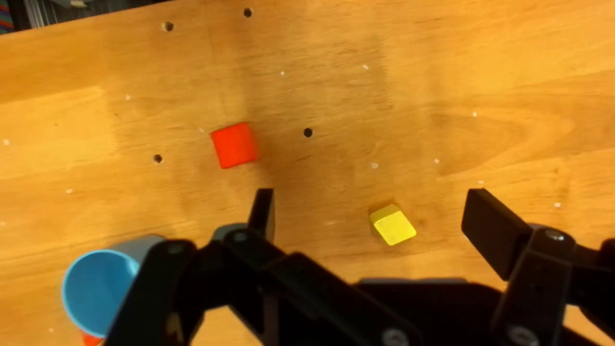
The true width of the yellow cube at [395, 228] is 3cm.
